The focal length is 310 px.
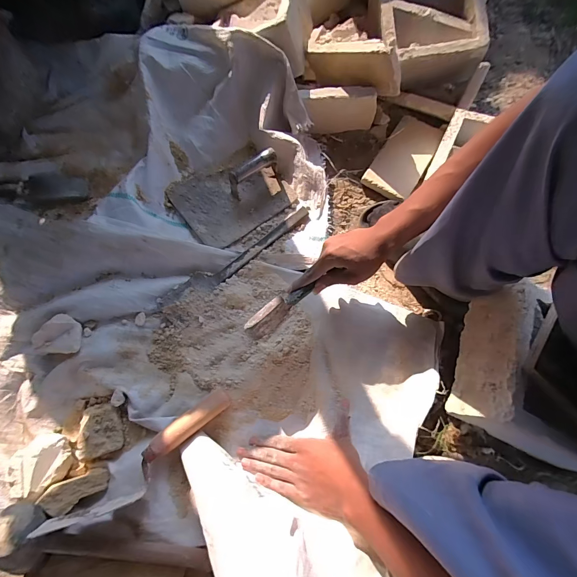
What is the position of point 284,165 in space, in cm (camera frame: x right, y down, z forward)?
(-0.8, -24.9, 64.0)

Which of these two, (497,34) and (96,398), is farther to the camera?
(497,34)

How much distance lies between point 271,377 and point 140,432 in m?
0.219

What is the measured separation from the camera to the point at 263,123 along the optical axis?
61.5 centimetres

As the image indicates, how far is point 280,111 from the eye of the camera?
662mm

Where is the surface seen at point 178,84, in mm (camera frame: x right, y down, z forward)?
(-213, -397, 611)

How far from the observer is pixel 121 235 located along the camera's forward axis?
540mm

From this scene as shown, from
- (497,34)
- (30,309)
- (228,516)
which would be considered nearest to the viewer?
(228,516)

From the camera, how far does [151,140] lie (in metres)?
0.583

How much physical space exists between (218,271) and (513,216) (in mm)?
456

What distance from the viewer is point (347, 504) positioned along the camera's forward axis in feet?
1.283

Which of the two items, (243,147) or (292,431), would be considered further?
(243,147)

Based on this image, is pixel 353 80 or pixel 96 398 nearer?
pixel 96 398

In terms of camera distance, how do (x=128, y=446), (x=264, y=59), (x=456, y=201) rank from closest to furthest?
1. (x=456, y=201)
2. (x=128, y=446)
3. (x=264, y=59)

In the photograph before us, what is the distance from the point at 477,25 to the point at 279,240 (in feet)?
1.883

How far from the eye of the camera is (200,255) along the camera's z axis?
22.39 inches

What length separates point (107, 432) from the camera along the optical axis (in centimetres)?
47.3

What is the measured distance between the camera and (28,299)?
21.24 inches

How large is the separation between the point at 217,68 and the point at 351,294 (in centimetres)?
50.5

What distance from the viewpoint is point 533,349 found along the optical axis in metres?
0.405

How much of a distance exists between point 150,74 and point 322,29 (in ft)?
1.166

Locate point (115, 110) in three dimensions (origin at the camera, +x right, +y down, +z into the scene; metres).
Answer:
(-0.354, -0.365, 0.644)

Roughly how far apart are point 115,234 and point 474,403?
61.0 centimetres
